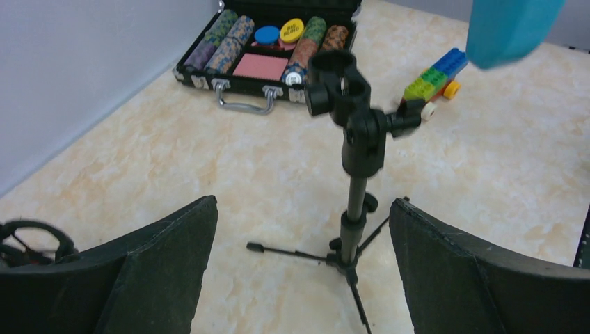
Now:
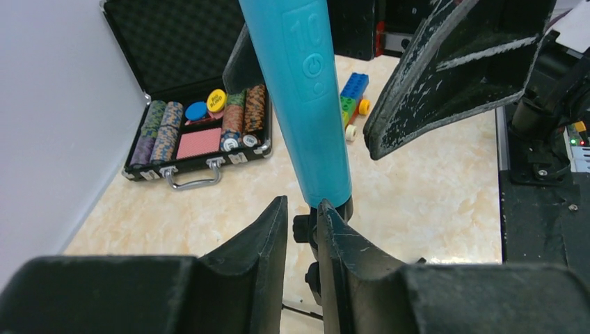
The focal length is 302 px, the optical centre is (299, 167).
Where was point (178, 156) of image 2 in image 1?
[234, 73]
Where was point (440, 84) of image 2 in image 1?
moved
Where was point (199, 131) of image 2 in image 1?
[264, 55]
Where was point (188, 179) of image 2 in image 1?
[237, 99]
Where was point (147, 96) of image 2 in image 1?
[221, 3]
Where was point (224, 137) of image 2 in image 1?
[289, 69]
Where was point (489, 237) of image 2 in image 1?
hidden
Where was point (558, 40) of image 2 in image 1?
out of view
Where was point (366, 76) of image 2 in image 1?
[465, 58]
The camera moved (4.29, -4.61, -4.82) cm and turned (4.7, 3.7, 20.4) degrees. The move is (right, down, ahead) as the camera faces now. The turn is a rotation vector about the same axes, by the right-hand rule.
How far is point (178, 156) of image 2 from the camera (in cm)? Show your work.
Same point in image 1: (234, 73)
Lens distortion: small
Without the rotation = (234, 73) rotated by (-4.7, -3.7, -20.4) degrees = (190, 129)
Disparity in y = 129 − 156 = -27 px
Pixels from centre = 129 − 167 = -38 px
Depth = (focal length × move down − pixels from centre × move ahead) ÷ disparity = (302 × (-4.61) − (-38) × (-4.82)) ÷ (-27) = (-1392.22 − 183.16) ÷ (-27) = -1575.38 ÷ (-27) = 58.3 cm
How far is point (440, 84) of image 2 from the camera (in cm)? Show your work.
Same point in image 1: it moved, so can't triangulate
Estimated depth ≈ 11.0 cm
